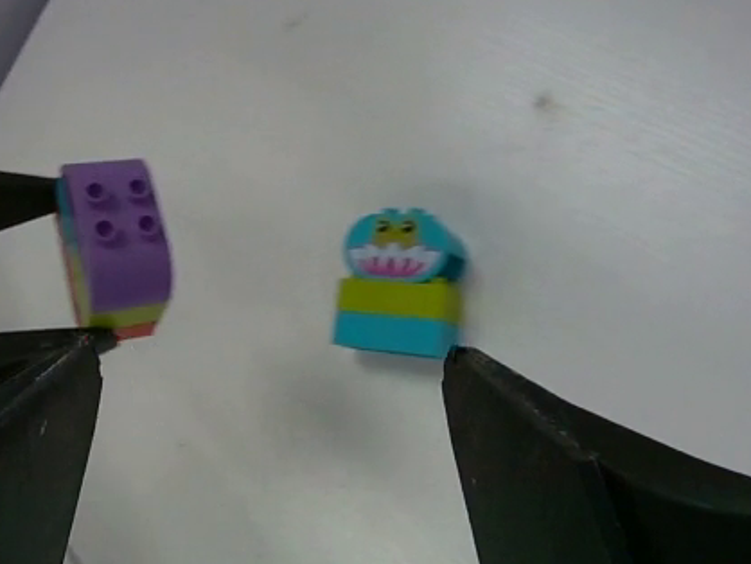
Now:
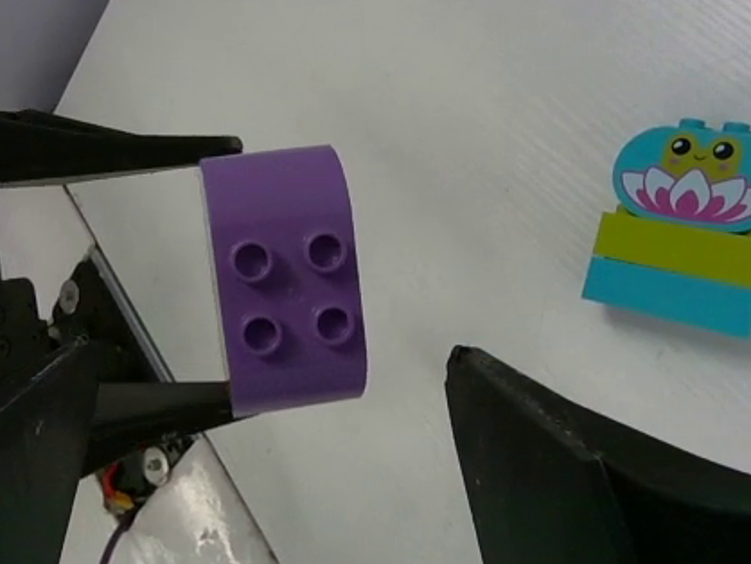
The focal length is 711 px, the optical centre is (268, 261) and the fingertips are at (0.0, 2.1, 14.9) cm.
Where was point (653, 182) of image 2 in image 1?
[368, 253]
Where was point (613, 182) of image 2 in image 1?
[345, 256]
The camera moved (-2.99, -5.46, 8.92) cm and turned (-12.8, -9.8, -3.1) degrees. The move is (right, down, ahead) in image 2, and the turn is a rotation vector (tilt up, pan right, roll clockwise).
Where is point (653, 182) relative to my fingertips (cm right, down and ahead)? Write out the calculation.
Match in image 1: (368, 253)
Lens distortion: small
Without the rotation = (368, 253) rotated by (12.8, 9.8, 3.1) degrees = (506, 96)
Shift in x = 506 − 653 = -147 px
Pixels from centre = 506 − 268 = 238 px
Depth = (focal length × move right − pixels from centre × move ahead) ÷ shift = (711 × (-2.99) − 238 × 8.92) ÷ (-147) = (-2125.89 − 2122.96) ÷ (-147) = -4248.85 ÷ (-147) = 28.9 cm
Right of the camera ≈ 15.8 cm
Down from the camera ≈ -3.2 cm
Offset = (right, down, depth) − fingertips = (15.8, -3.2, 28.9) − (0.0, 2.1, 14.9) = (15.8, -5.3, 14.0) cm
Between the fingers? no
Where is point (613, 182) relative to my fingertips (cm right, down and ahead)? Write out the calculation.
Match in image 1: (345, 256)
Lens distortion: small
Without the rotation = (345, 256) rotated by (12.8, 9.8, 3.1) degrees = (481, 99)
Shift in x = 481 − 613 = -132 px
Pixels from centre = 481 − 268 = 213 px
Depth = (focal length × move right − pixels from centre × move ahead) ÷ shift = (711 × (-2.99) − 213 × 8.92) ÷ (-132) = (-2125.89 − 1899.96) ÷ (-132) = -4025.85 ÷ (-132) = 30.5 cm
Right of the camera = (x − centre x) × depth ÷ focal length = (613 − 268) × 30.5 ÷ 711 = 14.8 cm
Down from the camera = (y − centre y) × depth ÷ focal length = (182 − 261) × 30.5 ÷ 711 = -3.4 cm
Offset = (right, down, depth) − fingertips = (14.8, -3.4, 30.5) − (0.0, 2.1, 14.9) = (14.8, -5.5, 15.6) cm
Between the fingers? no
